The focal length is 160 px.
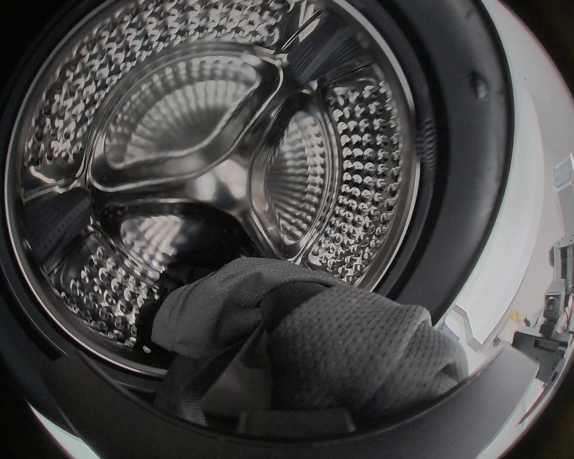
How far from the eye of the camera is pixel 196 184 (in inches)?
8.65

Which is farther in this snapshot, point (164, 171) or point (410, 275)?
point (410, 275)

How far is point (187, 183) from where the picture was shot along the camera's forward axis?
0.702ft

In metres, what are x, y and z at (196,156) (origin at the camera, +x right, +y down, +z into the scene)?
(-0.138, -0.110, 0.202)

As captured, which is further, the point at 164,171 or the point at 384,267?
the point at 384,267

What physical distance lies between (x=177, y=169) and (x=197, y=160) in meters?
0.04

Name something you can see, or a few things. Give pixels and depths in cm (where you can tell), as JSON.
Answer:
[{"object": "black garment", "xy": [335, 347]}, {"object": "steel drum", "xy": [198, 138], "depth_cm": 19.6}]

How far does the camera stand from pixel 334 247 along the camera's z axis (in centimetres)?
34.1

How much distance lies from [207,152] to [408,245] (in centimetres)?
38.3

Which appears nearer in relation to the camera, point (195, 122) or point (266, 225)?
point (195, 122)

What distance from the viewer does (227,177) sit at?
0.773ft

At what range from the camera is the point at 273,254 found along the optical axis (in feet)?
1.10

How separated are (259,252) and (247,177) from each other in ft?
0.49

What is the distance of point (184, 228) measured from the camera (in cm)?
24.3

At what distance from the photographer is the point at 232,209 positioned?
0.859ft

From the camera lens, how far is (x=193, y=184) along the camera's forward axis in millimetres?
218

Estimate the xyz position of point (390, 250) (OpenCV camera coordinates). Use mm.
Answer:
(201, 42, 265)
